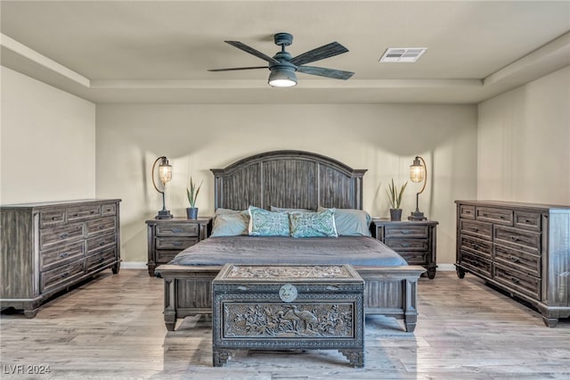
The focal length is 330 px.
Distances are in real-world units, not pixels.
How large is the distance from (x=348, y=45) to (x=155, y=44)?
6.19 ft

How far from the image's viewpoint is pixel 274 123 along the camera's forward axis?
17.1 ft

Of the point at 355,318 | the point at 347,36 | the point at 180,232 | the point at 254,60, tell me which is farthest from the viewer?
the point at 180,232

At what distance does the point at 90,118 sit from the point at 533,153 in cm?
622

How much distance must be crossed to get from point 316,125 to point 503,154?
2.68m

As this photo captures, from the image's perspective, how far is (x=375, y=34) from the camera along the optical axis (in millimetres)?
3004

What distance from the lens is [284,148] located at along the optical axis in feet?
17.0

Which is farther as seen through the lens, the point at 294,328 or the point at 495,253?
the point at 495,253

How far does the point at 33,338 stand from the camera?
9.39ft

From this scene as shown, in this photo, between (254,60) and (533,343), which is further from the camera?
(254,60)

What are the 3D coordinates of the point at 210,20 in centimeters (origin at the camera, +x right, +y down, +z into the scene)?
(-62, -141, 277)

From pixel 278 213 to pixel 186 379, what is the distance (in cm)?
239

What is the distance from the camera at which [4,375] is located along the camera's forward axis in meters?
2.32

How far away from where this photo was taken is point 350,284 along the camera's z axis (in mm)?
2383

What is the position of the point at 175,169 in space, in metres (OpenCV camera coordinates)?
(-1.72, -0.33, 5.25)

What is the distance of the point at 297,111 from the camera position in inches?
205

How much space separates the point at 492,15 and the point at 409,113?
258 cm

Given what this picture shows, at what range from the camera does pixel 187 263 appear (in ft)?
10.0

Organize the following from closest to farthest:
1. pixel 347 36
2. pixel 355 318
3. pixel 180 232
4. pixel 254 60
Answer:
pixel 355 318 → pixel 347 36 → pixel 254 60 → pixel 180 232

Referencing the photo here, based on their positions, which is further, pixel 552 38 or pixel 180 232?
pixel 180 232

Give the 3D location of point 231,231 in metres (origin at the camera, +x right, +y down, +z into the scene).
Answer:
(-0.68, 0.52, 4.19)

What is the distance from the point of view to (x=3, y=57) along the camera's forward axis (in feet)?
11.0

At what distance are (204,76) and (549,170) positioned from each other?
168 inches
